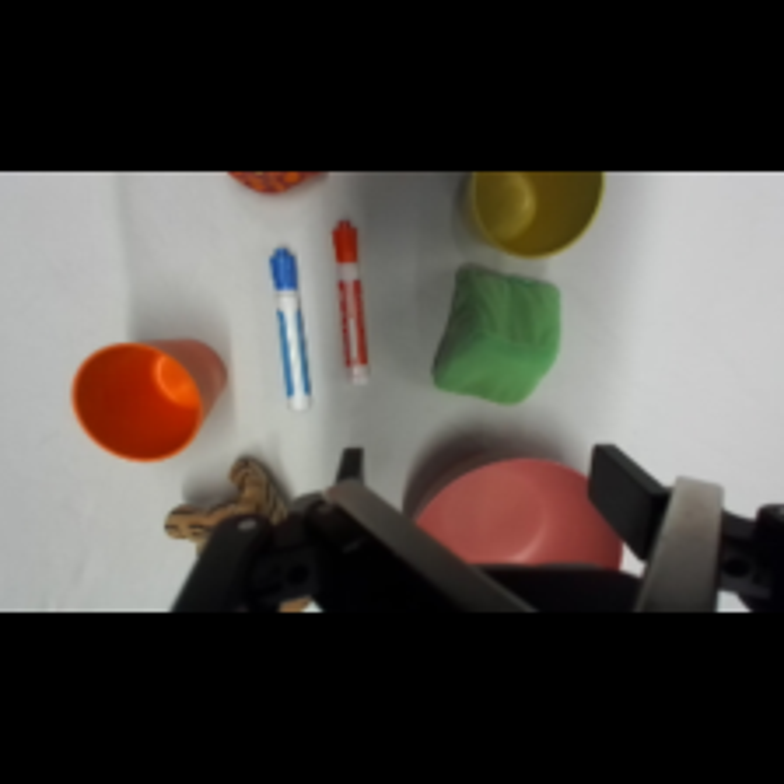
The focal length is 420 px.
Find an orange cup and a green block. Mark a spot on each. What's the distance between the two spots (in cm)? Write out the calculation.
Orange cup: at (138, 400), depth ≈ 31.1 cm
Green block: at (502, 337), depth ≈ 30.1 cm
Offset across the image ≈ 26.9 cm
Depth offset = 31.1 - 30.1 = 1.0 cm
Total distance = √(offset across the image² + depth offset²) = √(26.9² + 1.0²) = 26.9 cm
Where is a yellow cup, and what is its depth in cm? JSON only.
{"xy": [519, 215], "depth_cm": 32.0}
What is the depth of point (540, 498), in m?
0.38
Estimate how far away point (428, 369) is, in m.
0.35
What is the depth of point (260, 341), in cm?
33.7
